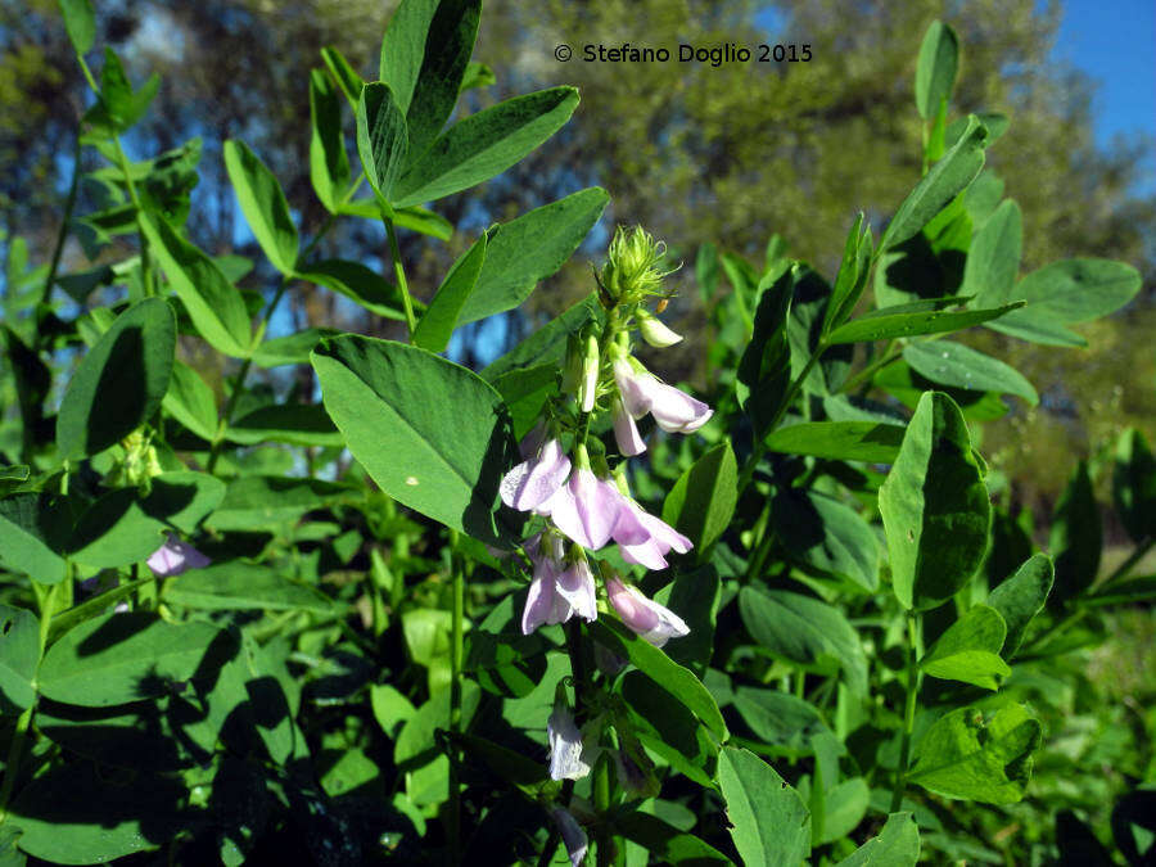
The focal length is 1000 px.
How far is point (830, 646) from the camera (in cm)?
19.5
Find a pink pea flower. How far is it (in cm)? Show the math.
Location: (658, 400)
Endpoints: (614, 373), (701, 425)
Span in the image = √((701 - 614)² + (425 - 373)²) = 101 px
Real span ≈ 1.6 cm
Depth = focal length · real span / span in the image = 1000 · 1.6 / 101 = 15.8 cm
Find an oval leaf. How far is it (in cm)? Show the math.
Location: (420, 429)
Endpoints: (325, 342), (510, 534)
Span in the image = √((510 - 325)² + (534 - 342)²) = 267 px
Real span ≈ 4.1 cm
Depth = focal length · real span / span in the image = 1000 · 4.1 / 267 = 15.4 cm
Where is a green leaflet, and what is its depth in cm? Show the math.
Location: (935, 505)
Endpoints: (930, 605), (938, 392)
Span in the image = √((938 - 930)² + (605 - 392)²) = 213 px
Real span ≈ 3.6 cm
Depth = focal length · real span / span in the image = 1000 · 3.6 / 213 = 16.9 cm
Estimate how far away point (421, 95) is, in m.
0.19
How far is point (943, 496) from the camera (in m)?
0.17
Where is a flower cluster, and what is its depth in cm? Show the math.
Location: (592, 484)
Endpoints: (585, 619), (635, 230)
Span in the image = √((635 - 585)² + (619 - 230)²) = 392 px
Real span ≈ 5.9 cm
Depth = focal length · real span / span in the image = 1000 · 5.9 / 392 = 15.1 cm
